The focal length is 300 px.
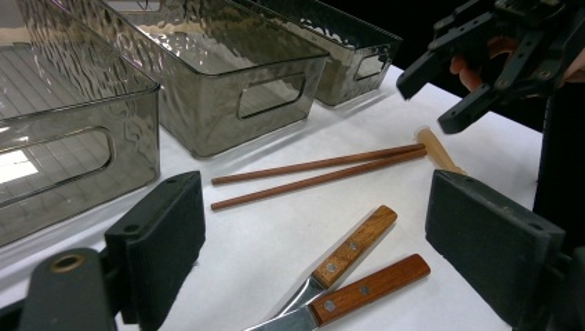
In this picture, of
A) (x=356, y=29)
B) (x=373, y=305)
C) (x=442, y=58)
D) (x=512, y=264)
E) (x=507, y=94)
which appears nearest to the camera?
(x=512, y=264)

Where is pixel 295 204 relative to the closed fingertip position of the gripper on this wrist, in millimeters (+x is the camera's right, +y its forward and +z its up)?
(-7, 124, -23)

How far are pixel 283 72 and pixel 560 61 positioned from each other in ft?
0.649

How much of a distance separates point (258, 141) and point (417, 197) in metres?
0.159

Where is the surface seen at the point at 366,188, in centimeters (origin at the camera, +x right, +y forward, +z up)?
(6.7, 27.3, -2.0)

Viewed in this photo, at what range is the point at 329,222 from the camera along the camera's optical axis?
231mm

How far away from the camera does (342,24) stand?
0.474 metres

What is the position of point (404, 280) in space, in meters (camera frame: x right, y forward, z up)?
(0.073, 0.194, -0.075)

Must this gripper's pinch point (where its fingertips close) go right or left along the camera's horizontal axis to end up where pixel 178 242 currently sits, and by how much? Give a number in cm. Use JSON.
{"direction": "left", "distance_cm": 3.9}

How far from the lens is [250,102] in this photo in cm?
28.3

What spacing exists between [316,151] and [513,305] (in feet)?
0.783

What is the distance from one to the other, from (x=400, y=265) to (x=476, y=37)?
0.197m

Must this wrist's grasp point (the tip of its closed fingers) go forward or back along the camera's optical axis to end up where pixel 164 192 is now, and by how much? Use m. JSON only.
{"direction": "back", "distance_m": 0.033}

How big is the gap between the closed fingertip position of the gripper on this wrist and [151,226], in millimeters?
64

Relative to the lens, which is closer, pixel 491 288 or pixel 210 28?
pixel 491 288

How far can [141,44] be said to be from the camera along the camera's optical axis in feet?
0.778

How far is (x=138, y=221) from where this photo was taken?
6.6cm

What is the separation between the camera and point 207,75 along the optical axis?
0.659 ft

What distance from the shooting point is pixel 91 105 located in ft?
0.488

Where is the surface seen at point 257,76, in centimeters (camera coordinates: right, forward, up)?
(-2.7, 23.4, 7.0)

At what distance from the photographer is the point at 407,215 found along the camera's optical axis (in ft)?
0.848

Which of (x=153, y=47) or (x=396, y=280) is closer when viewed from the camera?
(x=396, y=280)

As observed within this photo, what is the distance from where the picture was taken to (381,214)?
0.775ft

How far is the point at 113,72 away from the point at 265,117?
0.124 m

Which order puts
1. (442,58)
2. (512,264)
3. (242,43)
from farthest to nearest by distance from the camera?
(242,43), (442,58), (512,264)

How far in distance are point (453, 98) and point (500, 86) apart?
0.332m

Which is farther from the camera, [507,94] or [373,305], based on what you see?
[507,94]
